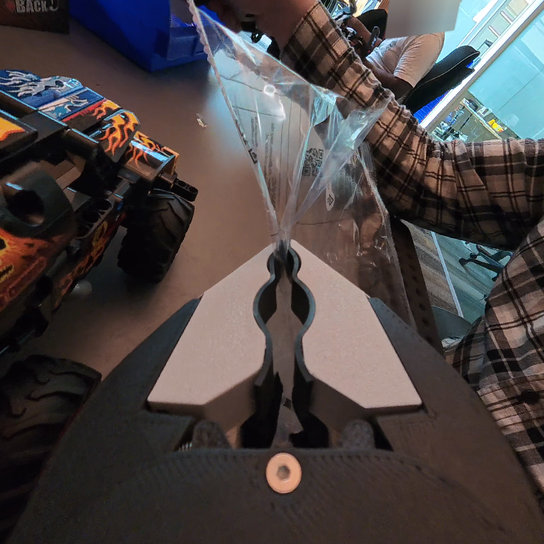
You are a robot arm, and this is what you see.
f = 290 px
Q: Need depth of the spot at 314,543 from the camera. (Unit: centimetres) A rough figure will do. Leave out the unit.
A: 4
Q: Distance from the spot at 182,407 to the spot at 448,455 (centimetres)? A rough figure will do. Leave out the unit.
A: 6
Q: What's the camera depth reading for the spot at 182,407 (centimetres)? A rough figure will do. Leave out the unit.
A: 6
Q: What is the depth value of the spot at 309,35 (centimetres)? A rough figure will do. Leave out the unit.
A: 32
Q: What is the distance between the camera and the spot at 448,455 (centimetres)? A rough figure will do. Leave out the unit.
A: 5
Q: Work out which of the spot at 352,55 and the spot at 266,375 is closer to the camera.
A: spot at 266,375
